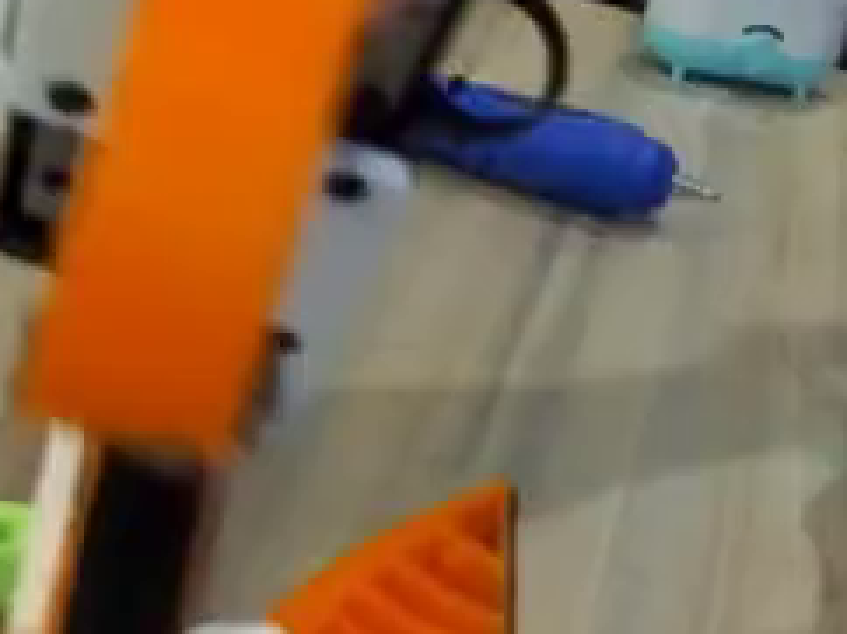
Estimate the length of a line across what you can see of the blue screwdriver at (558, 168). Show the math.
Physical size ~ 4.5 cm
Edge pixels: (550, 201), (574, 110)
Size in the image = sqrt((574 - 550)**2 + (201 - 110)**2) = 94 px
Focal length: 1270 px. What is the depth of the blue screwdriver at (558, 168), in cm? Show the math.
Distance = focal length * physical size / size in the image = 1270 * 4.5 / 94 = 60.8 cm
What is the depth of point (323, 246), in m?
0.220
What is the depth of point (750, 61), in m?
0.811
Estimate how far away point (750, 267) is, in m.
0.627
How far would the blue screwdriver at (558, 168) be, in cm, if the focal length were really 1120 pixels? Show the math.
Distance = focal length * physical size / size in the image = 1120 * 4.5 / 94 = 53.6 cm
